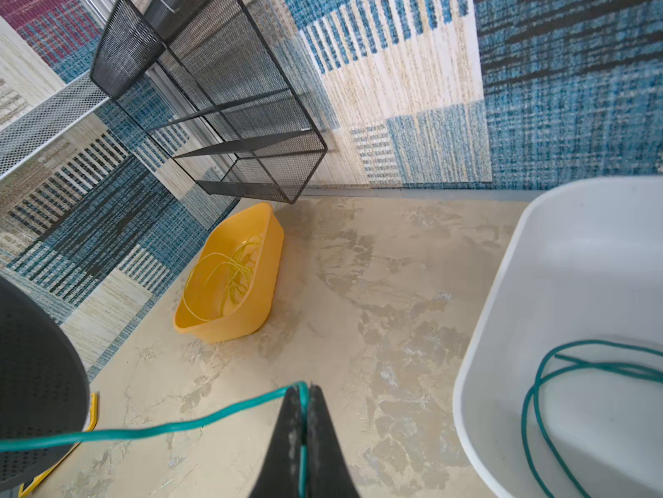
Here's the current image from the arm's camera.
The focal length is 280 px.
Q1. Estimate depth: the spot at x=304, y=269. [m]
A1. about 0.455 metres

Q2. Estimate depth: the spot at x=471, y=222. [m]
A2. about 0.370 metres

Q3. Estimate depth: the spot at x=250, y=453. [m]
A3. about 0.309 metres

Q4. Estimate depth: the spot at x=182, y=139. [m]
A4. about 0.690 metres

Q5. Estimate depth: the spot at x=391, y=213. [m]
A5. about 0.445 metres

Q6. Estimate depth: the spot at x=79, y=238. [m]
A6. about 0.558 metres

